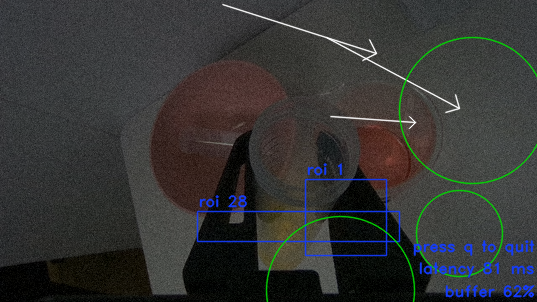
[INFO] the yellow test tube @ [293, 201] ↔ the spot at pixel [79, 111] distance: 358 millimetres.
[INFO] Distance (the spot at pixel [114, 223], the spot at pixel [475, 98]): 738 millimetres.
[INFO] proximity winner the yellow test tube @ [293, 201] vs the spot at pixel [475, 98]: The yellow test tube @ [293, 201].
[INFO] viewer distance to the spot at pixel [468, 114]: 249 millimetres.
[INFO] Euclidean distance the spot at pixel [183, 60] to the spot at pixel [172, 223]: 205 millimetres.
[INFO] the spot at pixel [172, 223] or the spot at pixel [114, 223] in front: The spot at pixel [172, 223].
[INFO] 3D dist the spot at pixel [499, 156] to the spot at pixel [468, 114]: 44 millimetres.
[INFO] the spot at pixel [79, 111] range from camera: 340 millimetres.
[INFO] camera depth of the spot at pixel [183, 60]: 343 millimetres.
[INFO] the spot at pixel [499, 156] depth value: 234 millimetres.
